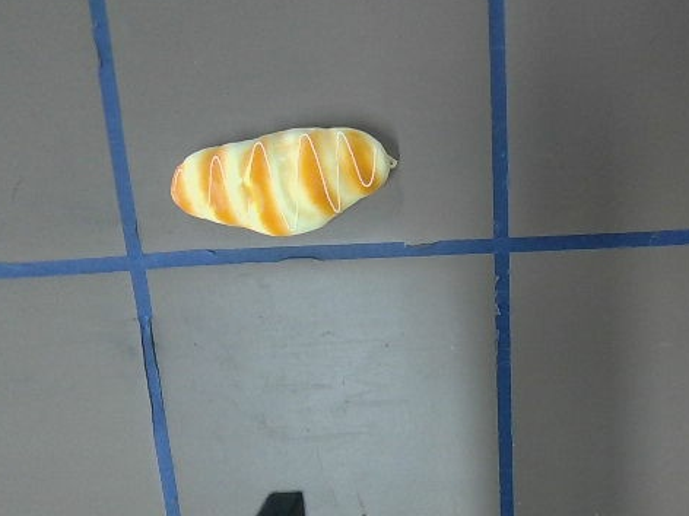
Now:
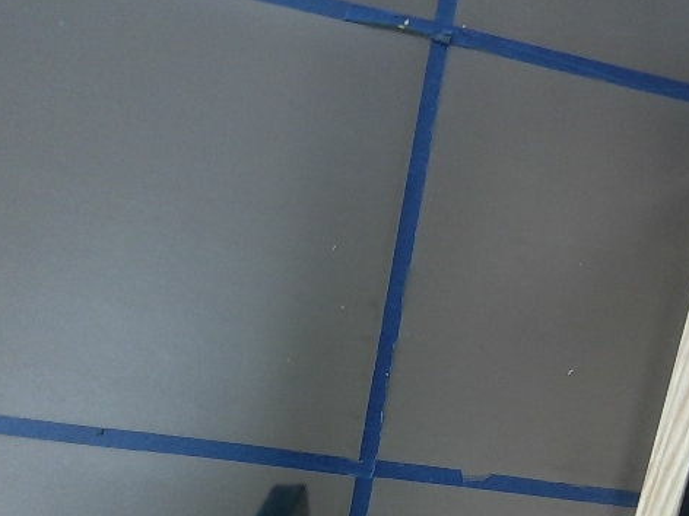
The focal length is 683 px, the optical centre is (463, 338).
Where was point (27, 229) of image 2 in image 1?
[583, 80]
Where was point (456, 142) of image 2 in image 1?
out of view
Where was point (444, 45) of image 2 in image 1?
out of view
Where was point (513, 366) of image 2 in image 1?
out of view
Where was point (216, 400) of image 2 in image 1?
out of view
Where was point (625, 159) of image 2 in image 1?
out of view
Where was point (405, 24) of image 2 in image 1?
out of view
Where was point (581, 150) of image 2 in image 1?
out of view
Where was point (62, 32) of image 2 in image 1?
out of view
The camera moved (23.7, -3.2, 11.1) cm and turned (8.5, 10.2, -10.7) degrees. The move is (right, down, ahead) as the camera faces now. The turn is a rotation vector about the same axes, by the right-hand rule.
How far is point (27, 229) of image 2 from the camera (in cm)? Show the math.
Match in image 1: (583, 80)
Lens distortion: small
With the camera's turn undone = (583, 80) rotated by (-8.5, -10.2, 10.7) degrees = (492, 208)
Shift in x = 492 - 27 = 465 px
Pixels from centre = 492 - 463 = 29 px
Depth = (focal length * move right - pixels from centre * move ahead) / shift = (683 * 23.7 - 29 * 11.1) / 465 = (16187.1 - 321.9) / 465 = 15865.2 / 465 = 34.1 cm
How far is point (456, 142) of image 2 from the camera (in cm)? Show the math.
Match in image 1: out of view, so can't triangulate
Estimated depth: about 36.5 cm
